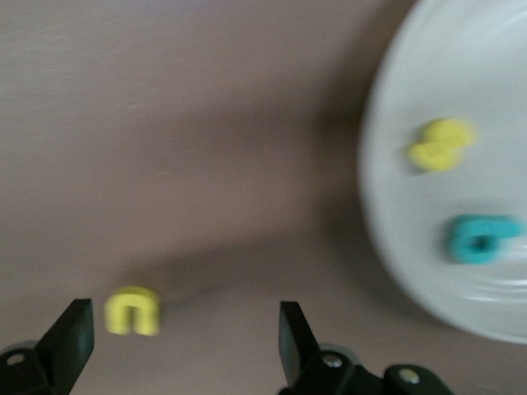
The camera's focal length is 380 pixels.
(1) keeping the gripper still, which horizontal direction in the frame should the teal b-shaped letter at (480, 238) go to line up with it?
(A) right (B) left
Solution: (B)
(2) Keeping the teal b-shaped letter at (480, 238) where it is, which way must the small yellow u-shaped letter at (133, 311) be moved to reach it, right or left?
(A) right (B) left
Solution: (A)
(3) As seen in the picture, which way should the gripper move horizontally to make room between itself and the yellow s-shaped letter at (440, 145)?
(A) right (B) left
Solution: (B)
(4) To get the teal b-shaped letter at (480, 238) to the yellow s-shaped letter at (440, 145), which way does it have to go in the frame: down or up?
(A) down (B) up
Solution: (B)
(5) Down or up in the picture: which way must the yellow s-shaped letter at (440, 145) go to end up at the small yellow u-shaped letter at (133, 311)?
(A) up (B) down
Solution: (B)
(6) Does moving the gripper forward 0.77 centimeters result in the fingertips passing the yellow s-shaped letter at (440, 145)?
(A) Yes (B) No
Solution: (B)
